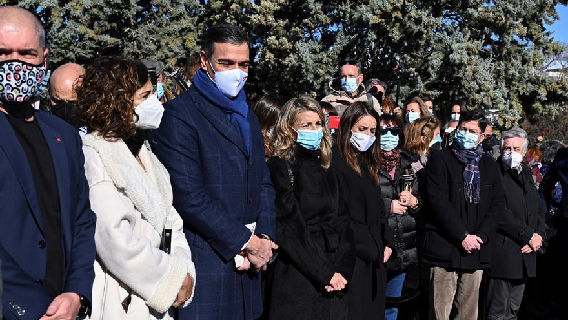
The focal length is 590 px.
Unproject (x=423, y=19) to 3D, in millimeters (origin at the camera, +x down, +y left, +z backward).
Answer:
(-4010, -4001, -17031)

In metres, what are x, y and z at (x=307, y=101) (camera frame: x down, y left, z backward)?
(-0.45, -0.18, -4.56)

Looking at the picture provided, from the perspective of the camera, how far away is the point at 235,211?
3502 millimetres

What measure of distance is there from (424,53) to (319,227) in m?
14.8

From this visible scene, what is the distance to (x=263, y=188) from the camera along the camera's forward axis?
381cm

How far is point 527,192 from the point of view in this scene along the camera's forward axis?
6.46 m

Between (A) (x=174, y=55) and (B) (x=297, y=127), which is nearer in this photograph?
(B) (x=297, y=127)

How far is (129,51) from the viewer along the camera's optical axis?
62.3 ft

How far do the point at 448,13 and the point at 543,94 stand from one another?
12.8 feet

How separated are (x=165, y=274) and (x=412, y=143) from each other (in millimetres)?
4383

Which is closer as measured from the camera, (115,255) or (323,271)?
(115,255)

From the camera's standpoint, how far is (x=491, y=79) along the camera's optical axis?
17625 mm

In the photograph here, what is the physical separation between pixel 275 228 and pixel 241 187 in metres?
0.65

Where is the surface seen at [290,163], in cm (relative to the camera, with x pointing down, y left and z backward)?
(2, -5, -435)

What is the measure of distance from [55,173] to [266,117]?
2648mm

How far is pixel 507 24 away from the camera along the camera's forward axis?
18.5 metres

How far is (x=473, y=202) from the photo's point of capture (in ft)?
18.7

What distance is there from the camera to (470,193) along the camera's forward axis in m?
5.71

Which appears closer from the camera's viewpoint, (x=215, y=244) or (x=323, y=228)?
(x=215, y=244)

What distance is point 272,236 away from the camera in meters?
3.72

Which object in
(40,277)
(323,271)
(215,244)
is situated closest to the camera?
(40,277)

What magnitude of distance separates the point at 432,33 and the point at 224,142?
15201 millimetres

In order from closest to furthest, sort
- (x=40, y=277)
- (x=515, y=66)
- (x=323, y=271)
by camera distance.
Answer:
1. (x=40, y=277)
2. (x=323, y=271)
3. (x=515, y=66)
